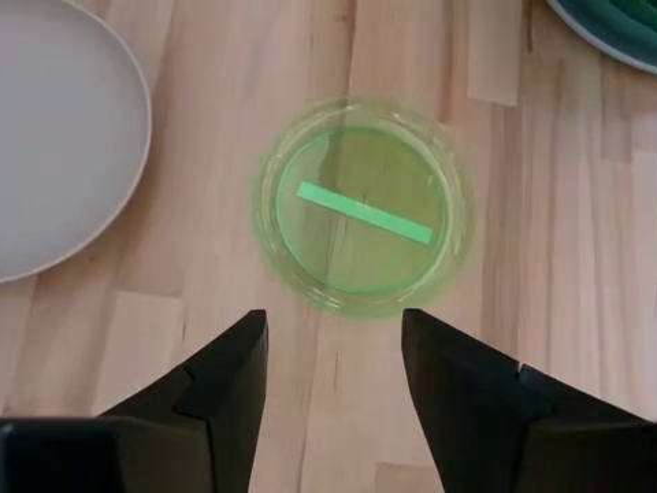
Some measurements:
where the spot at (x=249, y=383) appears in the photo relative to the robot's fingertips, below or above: Below.
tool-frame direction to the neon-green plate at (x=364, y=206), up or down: Down.
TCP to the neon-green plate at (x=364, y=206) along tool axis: 20.5 centimeters.
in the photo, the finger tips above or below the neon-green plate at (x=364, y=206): Below.
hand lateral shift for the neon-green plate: Right by 3.4 centimeters.
